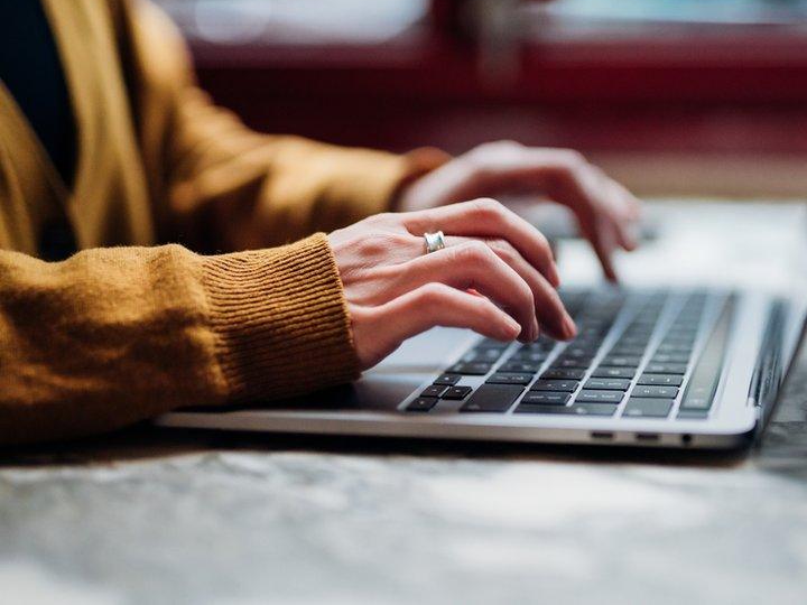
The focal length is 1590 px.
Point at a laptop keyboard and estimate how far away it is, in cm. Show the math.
Location: (600, 361)
Edges: (405, 403), (727, 336)
Size in the image = √((727 - 405)² + (403 - 336)²) = 329 px
Real size ≈ 14.7 cm
Distance = focal length × real size / size in the image = 1590 × 14.7 / 329 = 71.0 cm
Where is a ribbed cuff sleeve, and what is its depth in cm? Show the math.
Location: (279, 320)
Edges: (258, 250), (304, 392)
Size in the image = √((304 - 258)² + (392 - 250)²) = 149 px
Real size ≈ 6.3 cm
Distance = focal length × real size / size in the image = 1590 × 6.3 / 149 = 67.2 cm
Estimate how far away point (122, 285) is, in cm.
66.6
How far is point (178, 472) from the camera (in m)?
0.627
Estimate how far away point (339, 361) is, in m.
0.667
